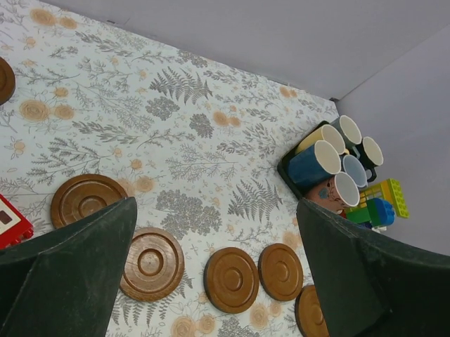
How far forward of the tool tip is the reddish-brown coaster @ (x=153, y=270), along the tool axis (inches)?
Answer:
2.7
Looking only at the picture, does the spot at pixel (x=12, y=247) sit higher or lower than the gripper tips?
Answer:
lower
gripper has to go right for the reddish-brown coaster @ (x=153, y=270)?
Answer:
no
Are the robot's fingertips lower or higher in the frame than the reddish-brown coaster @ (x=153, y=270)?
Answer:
higher
